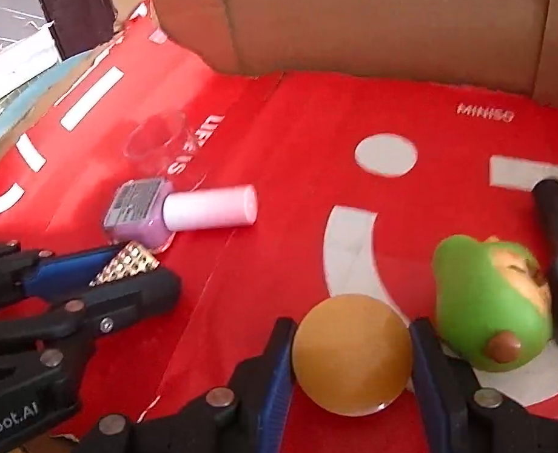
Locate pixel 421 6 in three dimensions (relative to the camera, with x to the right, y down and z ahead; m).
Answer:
(0.079, -0.133, 0.182)

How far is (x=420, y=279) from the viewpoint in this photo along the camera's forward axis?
0.14 meters

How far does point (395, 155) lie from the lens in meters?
0.18

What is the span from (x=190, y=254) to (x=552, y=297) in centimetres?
15.1

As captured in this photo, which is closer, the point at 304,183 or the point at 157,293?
the point at 157,293

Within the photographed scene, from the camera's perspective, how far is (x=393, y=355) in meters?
0.10

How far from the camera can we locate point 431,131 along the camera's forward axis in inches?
7.52

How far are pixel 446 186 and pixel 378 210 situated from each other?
3.8 cm

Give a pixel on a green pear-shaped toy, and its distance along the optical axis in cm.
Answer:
(490,305), 8.5 cm

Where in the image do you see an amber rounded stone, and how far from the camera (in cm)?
(351,353), 10.2 cm

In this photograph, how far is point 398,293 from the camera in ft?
0.44

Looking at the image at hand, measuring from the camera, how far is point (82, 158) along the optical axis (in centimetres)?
21.3

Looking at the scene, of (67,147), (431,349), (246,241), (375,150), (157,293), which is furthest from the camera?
(67,147)

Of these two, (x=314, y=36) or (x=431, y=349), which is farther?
(x=314, y=36)

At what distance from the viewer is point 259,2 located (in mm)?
222

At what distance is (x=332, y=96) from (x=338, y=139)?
4.5 cm

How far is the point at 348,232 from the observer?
157mm

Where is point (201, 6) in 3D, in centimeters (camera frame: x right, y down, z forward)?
(-6.5, -16.1, 23.9)

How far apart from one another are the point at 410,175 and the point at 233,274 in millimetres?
96
